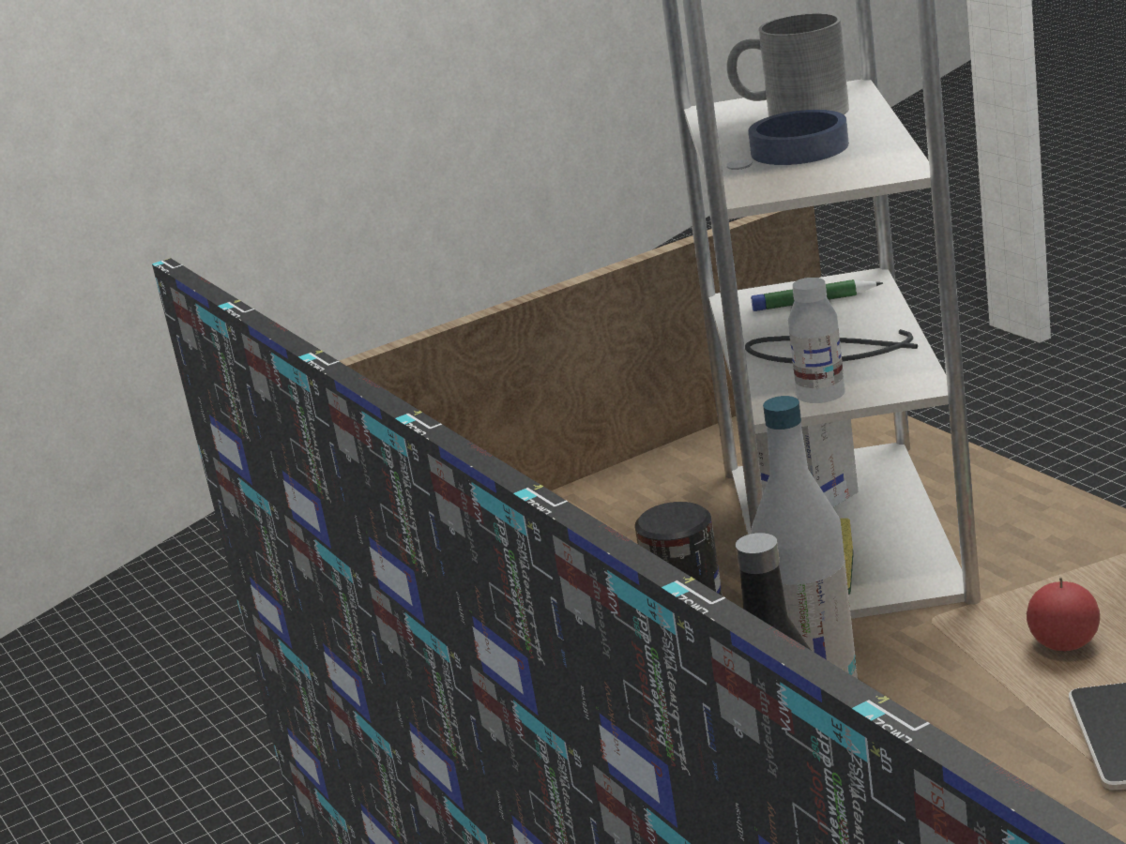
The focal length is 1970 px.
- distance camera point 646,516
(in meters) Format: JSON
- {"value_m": 1.90}
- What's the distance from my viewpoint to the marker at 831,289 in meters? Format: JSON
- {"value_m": 2.04}
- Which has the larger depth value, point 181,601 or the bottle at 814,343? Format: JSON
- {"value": "point 181,601"}
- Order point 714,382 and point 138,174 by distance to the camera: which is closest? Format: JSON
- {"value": "point 714,382"}
